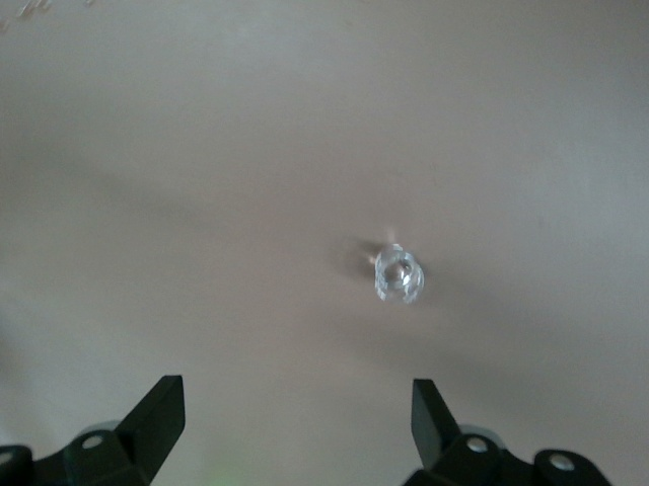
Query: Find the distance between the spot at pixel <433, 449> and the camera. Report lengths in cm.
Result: I'd say 12.1 centimetres.
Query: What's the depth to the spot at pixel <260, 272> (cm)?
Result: Roughly 46.4 centimetres.
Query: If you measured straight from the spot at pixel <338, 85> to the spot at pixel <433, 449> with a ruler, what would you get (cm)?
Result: Close to 36.2 centimetres.
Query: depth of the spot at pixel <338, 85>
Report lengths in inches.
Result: 15.8 inches, roughly.
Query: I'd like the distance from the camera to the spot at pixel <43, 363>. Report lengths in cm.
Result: Somewhere near 52.7 centimetres.
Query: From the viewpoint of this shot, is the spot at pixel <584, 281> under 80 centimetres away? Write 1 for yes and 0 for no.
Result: 1
